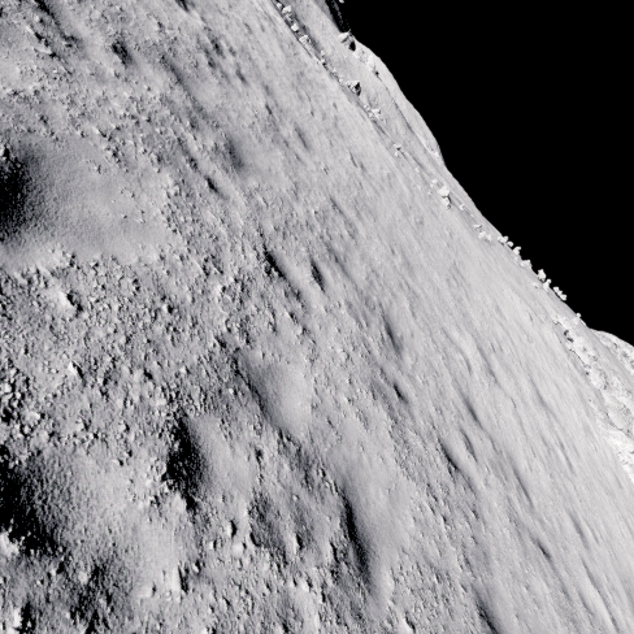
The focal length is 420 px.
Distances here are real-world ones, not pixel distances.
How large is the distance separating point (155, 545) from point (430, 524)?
3.68 metres

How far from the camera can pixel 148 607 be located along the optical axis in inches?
95.8

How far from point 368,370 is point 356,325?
2.94ft

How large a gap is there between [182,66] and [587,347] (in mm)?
19876

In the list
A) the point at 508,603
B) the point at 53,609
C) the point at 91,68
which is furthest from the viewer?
the point at 508,603

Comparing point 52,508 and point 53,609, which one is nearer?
point 53,609

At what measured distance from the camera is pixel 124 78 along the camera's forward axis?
560 cm

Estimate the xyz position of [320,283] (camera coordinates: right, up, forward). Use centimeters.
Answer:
(7, 53, 663)

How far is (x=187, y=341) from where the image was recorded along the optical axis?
3.83m

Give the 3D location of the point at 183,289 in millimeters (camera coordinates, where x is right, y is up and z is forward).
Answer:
(-1303, 277, 4184)

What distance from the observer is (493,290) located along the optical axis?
53.5 feet

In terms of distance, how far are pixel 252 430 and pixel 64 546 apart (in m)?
1.73

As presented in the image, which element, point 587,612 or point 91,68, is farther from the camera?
point 587,612

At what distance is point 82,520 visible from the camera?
2.43 meters

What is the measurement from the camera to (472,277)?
50.2ft

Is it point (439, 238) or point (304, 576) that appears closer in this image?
point (304, 576)

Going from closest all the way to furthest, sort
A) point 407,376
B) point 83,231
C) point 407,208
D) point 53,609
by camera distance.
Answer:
point 53,609 → point 83,231 → point 407,376 → point 407,208

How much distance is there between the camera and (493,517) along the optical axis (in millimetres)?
6556

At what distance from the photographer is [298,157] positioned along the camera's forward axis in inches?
370

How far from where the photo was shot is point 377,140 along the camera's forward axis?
18343mm

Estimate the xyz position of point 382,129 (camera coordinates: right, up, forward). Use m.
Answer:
(3.58, 10.11, 22.21)

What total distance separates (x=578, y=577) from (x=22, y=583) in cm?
938

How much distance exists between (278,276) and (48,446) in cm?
367
